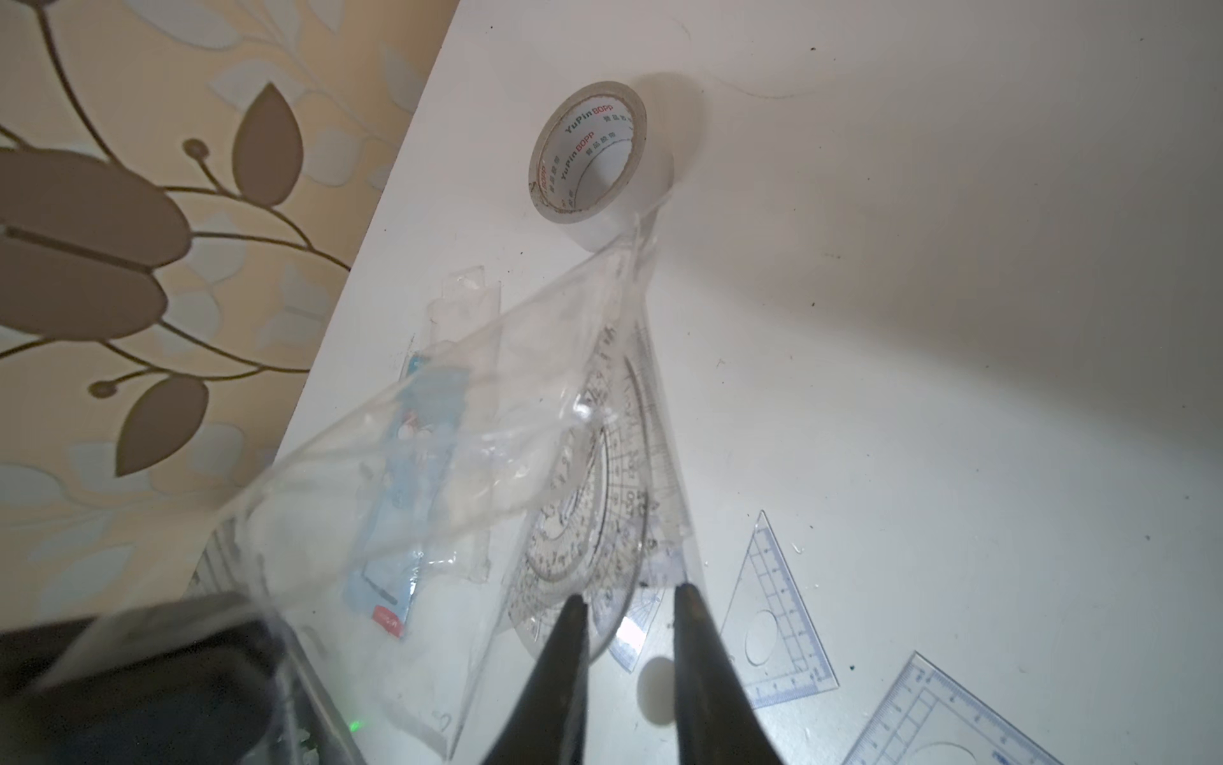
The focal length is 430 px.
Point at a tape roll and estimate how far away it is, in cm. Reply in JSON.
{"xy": [600, 160], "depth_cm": 34.4}
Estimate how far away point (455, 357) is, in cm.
37.9
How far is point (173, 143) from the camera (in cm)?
39.9
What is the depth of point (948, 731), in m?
0.192
